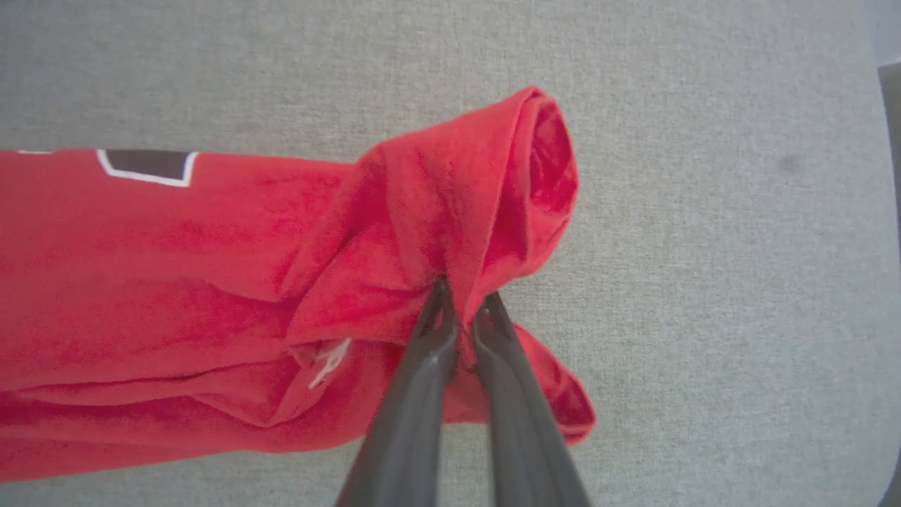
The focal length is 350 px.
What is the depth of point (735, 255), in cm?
15.7
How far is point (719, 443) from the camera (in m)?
0.150
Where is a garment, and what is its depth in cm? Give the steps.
Position in the image: (217, 277)
Endpoints: (268, 158), (303, 450)
Span in the image = sqrt((303 - 268)**2 + (450 - 158)**2) = 294 px
Actual span ~ 10.7 cm
Depth = focal length * actual span / span in the image = 350 * 10.7 / 294 = 12.7 cm
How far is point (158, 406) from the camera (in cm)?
11.8
